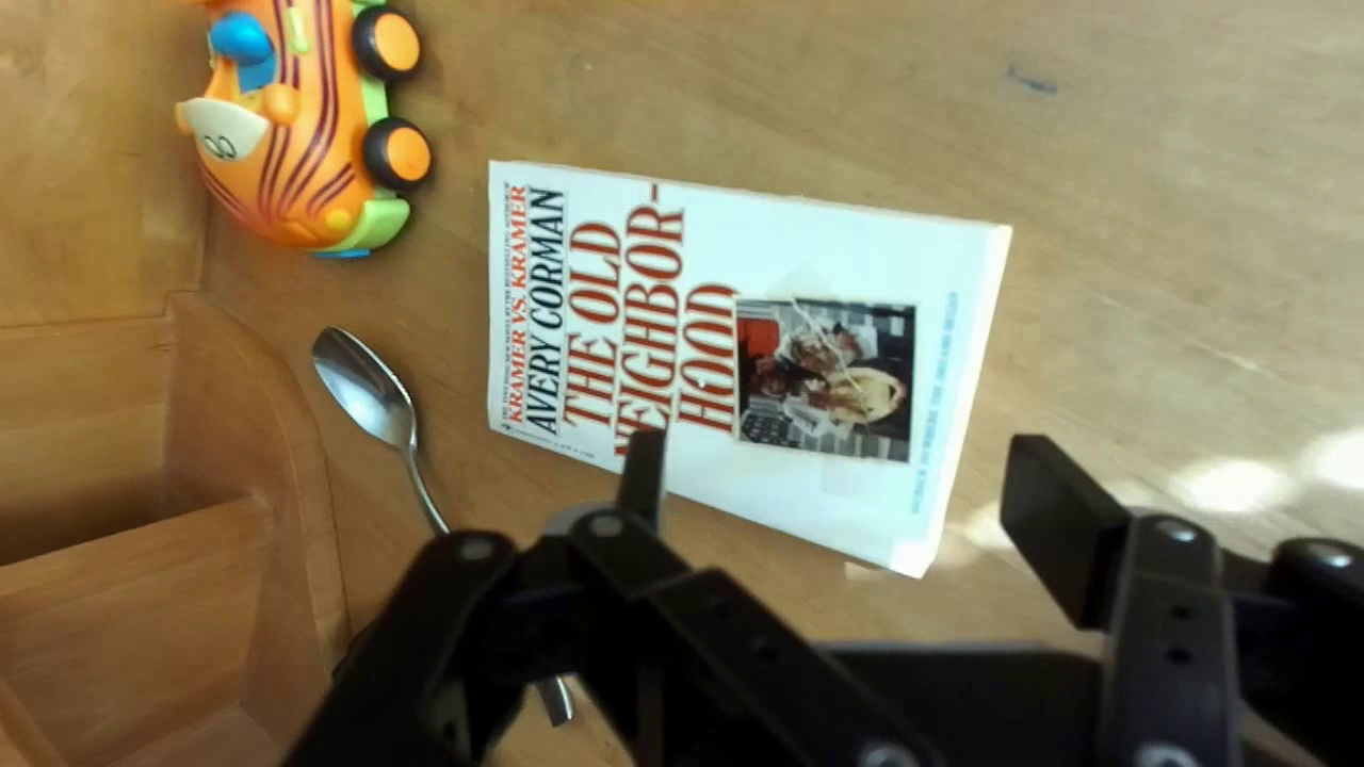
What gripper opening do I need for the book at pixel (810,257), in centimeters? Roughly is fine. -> 11 centimeters
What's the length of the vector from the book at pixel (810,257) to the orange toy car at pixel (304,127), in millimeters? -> 204 millimeters
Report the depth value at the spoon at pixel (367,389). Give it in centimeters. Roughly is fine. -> 36 centimeters
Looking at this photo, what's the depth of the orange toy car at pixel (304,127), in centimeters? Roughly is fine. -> 30 centimeters
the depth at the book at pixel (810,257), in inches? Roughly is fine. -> 9 inches
